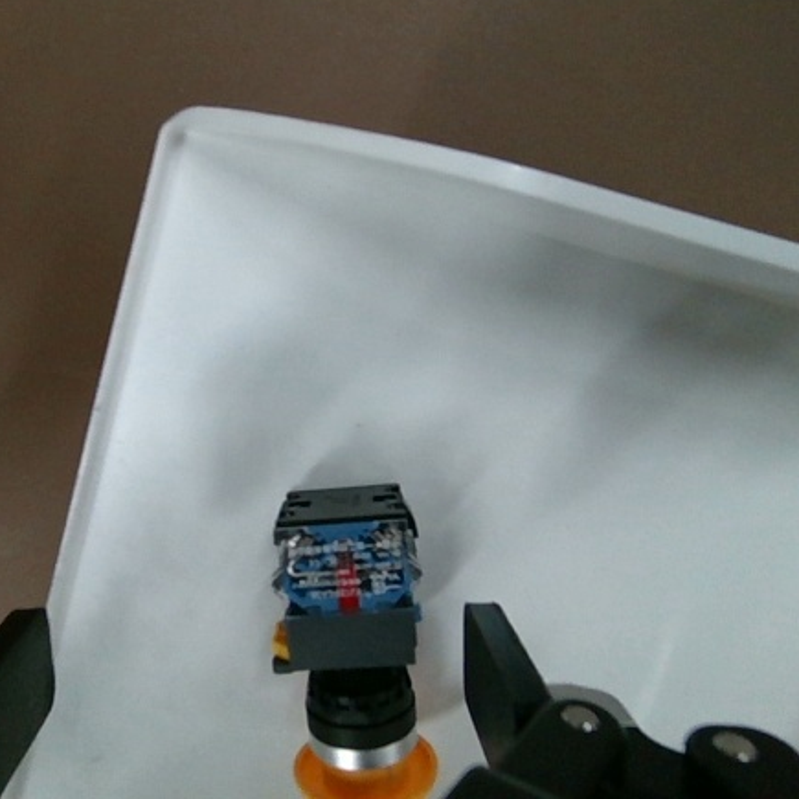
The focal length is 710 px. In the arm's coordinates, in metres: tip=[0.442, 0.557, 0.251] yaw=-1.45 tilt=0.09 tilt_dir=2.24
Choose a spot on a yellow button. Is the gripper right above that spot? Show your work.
Yellow button: pixel (348, 623)
Going straight down, the gripper lands at: (280, 534)
Offset right in the picture ~ 0.021 m
Offset up in the picture ~ -0.020 m
Picture right, in the arm's axes = (cos(yaw), sin(yaw)) = (cos(-1.45), sin(-1.45)) = (0.121, -0.993)
Picture up, in the arm's axes = (-sin(yaw), cos(yaw)) = (0.993, 0.121)
Move = offset right * picture right + offset up * picture up = 0.021 * (0.121, -0.993) + (-0.020) * (0.993, 0.121) = (-0.017, -0.023) m
Goal = tip + move = (0.442, 0.557) + (-0.017, -0.023) = (0.425, 0.534) m
Distance to move = sqrt((-0.017)**2 + (-0.023)**2) = 0.029 m
Lined up (within 0.02 m)? 0.029 >= 0.02, so no
